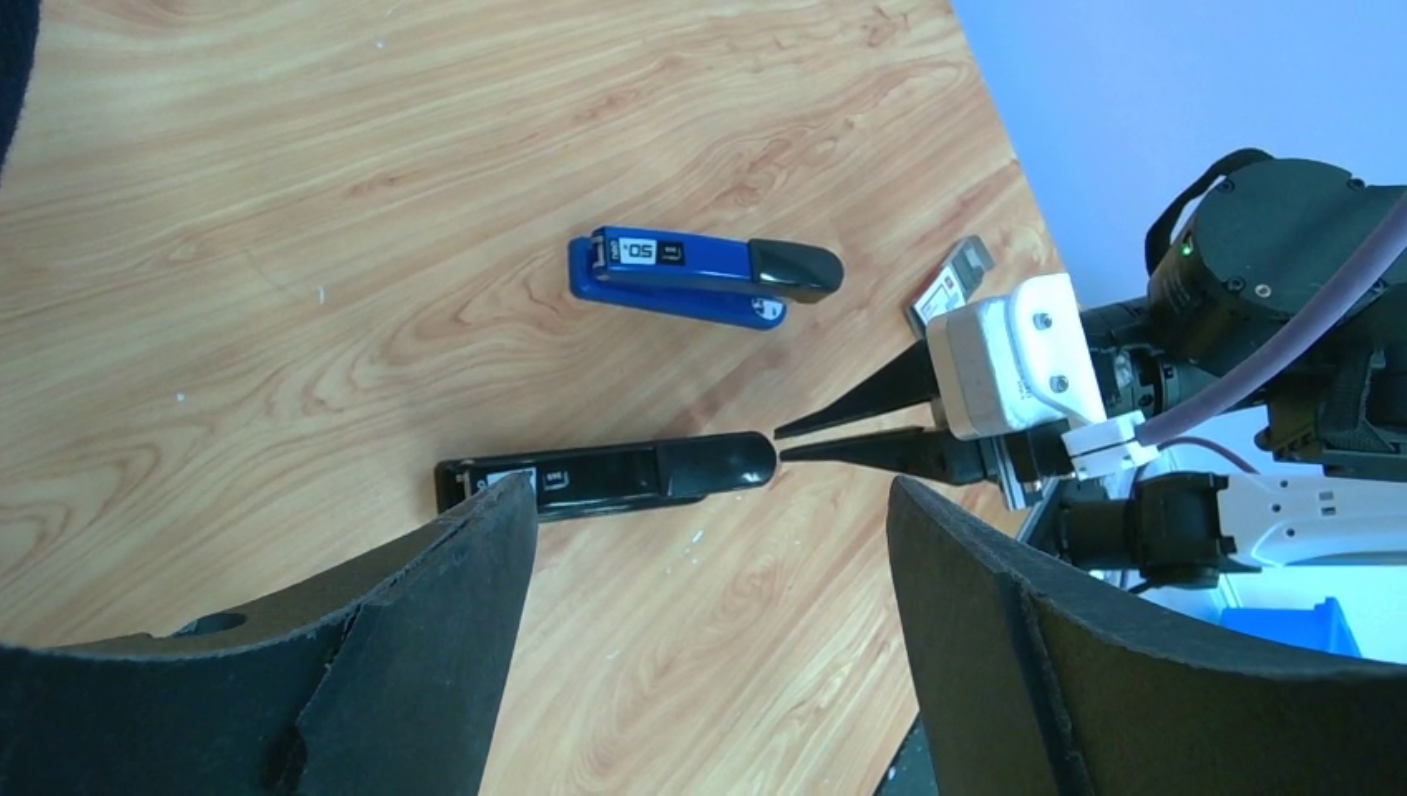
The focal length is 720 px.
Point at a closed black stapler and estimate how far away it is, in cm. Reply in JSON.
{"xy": [606, 473], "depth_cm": 31.2}
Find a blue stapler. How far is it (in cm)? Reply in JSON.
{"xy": [697, 274], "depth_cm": 37.2}
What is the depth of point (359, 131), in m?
0.32
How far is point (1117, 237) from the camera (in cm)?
77.8
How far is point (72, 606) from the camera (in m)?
0.23
